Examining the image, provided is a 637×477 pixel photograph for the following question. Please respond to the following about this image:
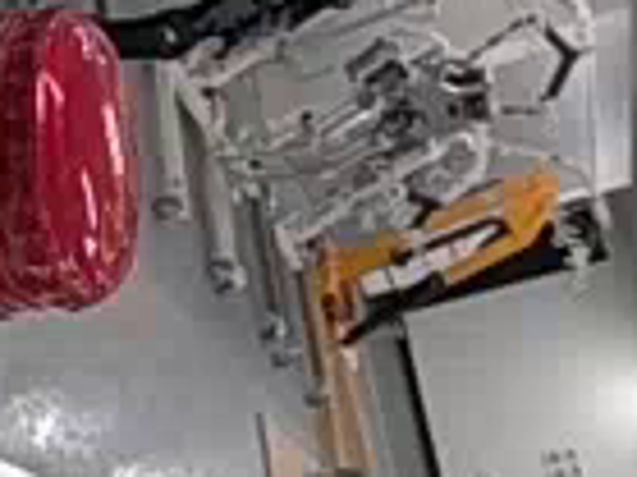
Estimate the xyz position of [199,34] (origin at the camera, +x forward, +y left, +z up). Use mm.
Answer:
(2924, 361, 610)

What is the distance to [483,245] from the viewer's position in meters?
5.734

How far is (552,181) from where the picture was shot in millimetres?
5744

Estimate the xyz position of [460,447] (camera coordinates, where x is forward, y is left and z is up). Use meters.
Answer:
(7.081, -0.955, -1.434)

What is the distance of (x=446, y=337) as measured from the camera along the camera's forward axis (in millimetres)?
7202

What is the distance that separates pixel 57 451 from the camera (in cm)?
222.2

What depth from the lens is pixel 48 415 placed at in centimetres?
223.3

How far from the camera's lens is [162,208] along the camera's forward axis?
3419mm

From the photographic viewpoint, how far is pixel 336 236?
5748 mm

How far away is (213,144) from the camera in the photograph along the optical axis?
4125 millimetres

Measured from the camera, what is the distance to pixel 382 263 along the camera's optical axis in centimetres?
569.2

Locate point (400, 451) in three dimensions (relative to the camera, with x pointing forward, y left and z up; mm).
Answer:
(7161, -553, -1490)

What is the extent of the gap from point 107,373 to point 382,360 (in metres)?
4.765

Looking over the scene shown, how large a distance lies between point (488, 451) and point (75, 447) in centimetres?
513.0

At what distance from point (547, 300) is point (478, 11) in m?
3.137
